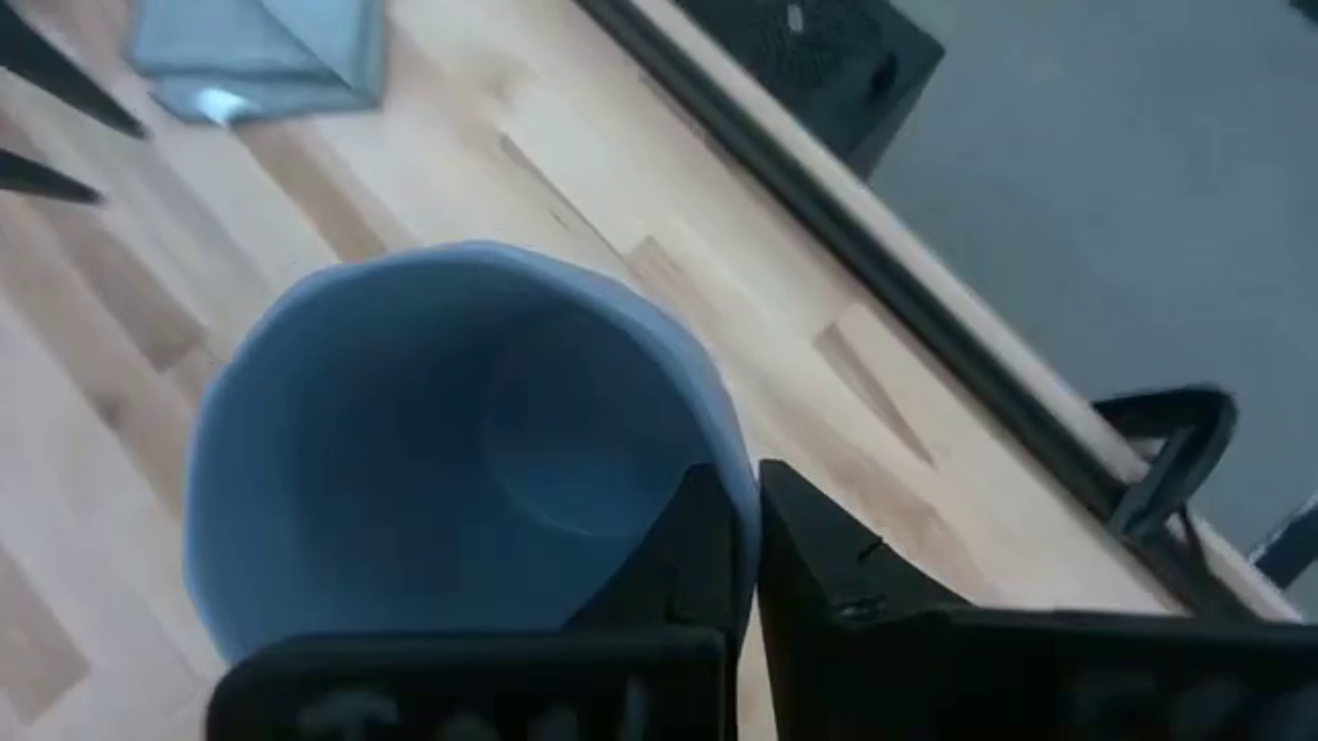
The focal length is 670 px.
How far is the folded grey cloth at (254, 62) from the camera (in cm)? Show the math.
Actual span ≈ 16.9 cm
Edge pixels: (130, 62), (382, 62)
Span in the image = 382 − 130 = 252 px
Depth = focal length × actual span / span in the image = 670 × 16.9 / 252 = 44.9 cm
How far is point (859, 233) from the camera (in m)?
0.39
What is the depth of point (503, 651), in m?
0.04
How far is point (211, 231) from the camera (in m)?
0.42
